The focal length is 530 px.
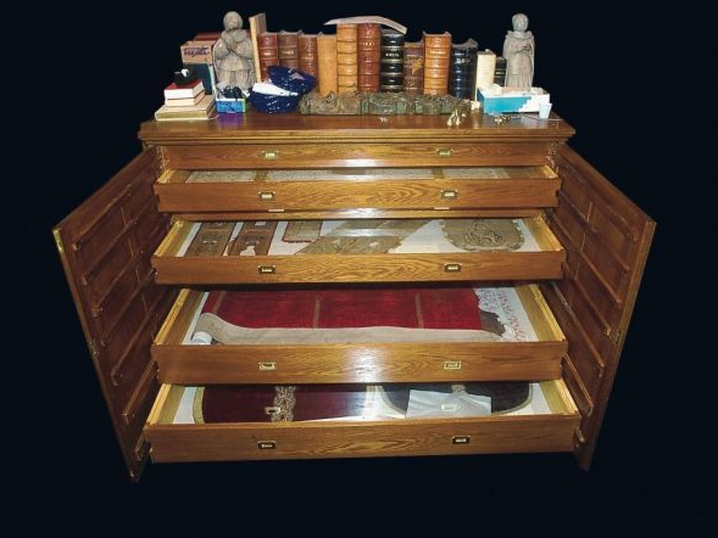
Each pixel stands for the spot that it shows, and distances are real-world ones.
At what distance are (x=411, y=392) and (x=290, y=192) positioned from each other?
49.1 inches

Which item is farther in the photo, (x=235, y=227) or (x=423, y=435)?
(x=235, y=227)

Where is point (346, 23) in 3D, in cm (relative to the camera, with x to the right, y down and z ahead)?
(-6, -121, 262)

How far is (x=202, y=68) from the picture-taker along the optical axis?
8.86ft

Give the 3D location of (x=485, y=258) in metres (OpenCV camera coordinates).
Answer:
(0.58, -0.05, 2.44)

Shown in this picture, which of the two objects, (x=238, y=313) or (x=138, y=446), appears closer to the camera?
(x=138, y=446)

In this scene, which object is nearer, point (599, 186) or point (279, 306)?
point (599, 186)

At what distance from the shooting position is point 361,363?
98.3 inches

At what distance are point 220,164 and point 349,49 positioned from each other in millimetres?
863

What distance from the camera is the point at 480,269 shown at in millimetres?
2462

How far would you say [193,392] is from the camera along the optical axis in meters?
2.85

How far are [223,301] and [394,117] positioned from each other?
4.68ft

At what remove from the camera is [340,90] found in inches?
109

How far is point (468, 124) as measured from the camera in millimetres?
2492

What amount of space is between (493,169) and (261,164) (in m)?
1.17

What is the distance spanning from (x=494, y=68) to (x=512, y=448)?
6.06 feet

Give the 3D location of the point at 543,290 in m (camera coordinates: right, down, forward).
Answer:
(1.05, 0.12, 3.01)

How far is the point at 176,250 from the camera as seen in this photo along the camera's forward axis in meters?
2.64

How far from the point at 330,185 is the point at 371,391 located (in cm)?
115

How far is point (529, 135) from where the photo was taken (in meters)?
2.47

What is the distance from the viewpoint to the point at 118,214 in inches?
88.8
